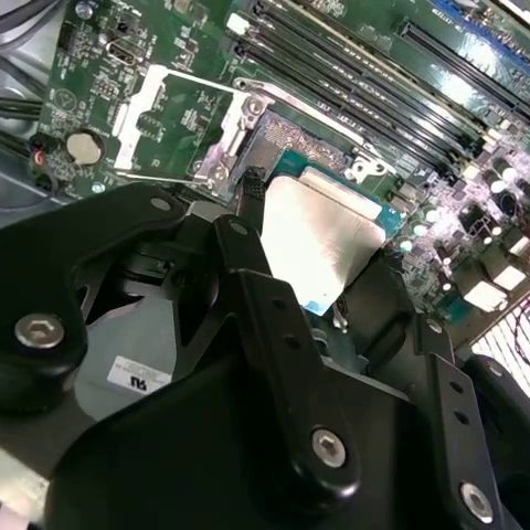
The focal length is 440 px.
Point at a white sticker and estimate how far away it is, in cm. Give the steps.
Pixel: (129, 374)
Endpoints: (134, 390), (144, 365)
Size in the image = √((144 - 134)² + (390 - 365)²) = 27 px
Physical size ≈ 1.3 cm
Distance from the camera = focal length · physical size / size in the image = 440 · 1.3 / 27 = 21.2 cm
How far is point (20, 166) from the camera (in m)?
0.284
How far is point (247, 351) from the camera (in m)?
0.077
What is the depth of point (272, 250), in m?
0.151
